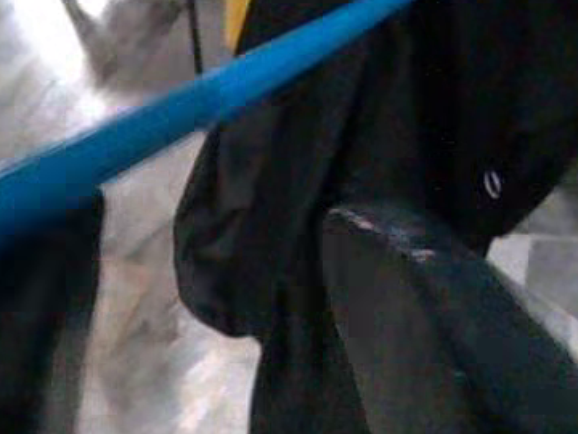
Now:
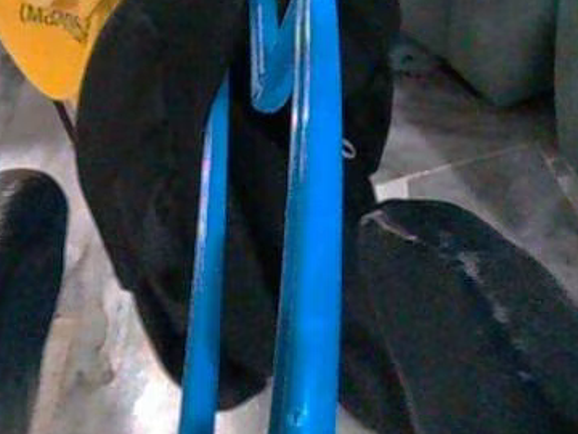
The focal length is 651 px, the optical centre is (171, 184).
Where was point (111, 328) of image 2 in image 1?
hidden
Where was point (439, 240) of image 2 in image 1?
on the gripper
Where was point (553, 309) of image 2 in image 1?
on the gripper
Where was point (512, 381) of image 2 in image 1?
on the gripper
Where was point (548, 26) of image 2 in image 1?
out of view
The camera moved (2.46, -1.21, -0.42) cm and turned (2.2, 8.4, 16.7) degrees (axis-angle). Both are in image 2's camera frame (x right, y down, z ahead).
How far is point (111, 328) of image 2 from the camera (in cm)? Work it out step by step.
Same point in image 1: hidden, so can't triangulate
Depth ≈ 105.8 cm
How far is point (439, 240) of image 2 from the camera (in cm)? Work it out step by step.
Same point in image 1: it moves with the camera, so can't triangulate
Depth ≈ 8.0 cm
